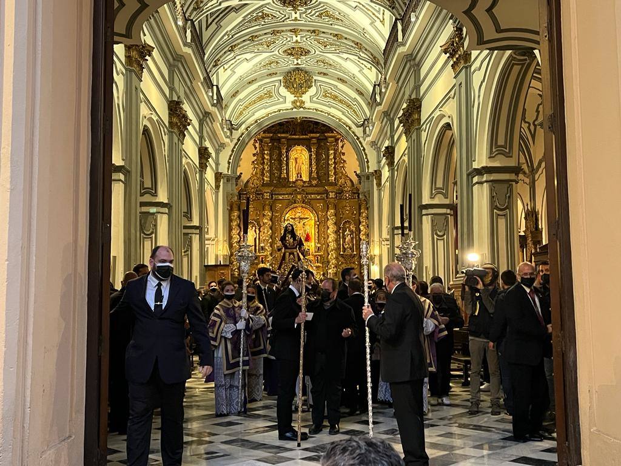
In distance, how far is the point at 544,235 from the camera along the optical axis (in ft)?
75.9

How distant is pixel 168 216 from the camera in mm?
17625

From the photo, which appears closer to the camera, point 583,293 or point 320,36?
point 583,293

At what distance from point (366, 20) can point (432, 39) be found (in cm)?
676

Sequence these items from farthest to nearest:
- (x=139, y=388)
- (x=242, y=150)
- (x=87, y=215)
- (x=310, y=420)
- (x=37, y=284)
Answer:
1. (x=242, y=150)
2. (x=310, y=420)
3. (x=139, y=388)
4. (x=87, y=215)
5. (x=37, y=284)

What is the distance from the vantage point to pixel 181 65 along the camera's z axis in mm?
19266

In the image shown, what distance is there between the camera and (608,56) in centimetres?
379

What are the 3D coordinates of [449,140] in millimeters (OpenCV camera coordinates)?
(3244, -2156, 16969)

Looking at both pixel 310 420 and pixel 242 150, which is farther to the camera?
pixel 242 150

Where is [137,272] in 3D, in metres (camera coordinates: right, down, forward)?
(-1.92, 0.44, 8.09)

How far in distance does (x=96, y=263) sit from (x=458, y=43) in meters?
10.9

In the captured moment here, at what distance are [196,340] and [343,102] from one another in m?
26.7

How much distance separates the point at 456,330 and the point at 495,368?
2.63 metres

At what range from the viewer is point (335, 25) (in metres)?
24.0

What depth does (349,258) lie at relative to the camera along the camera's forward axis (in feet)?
115

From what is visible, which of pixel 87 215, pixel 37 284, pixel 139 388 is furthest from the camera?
pixel 139 388

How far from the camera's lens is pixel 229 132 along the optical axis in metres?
31.0

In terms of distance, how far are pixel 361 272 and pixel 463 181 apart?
19152 millimetres

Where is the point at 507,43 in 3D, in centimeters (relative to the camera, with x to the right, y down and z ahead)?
(220, -211, 812)

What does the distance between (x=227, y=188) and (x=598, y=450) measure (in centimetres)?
2905

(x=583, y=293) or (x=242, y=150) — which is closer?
(x=583, y=293)

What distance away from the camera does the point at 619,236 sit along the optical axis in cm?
368

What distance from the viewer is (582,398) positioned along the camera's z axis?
13.8 ft
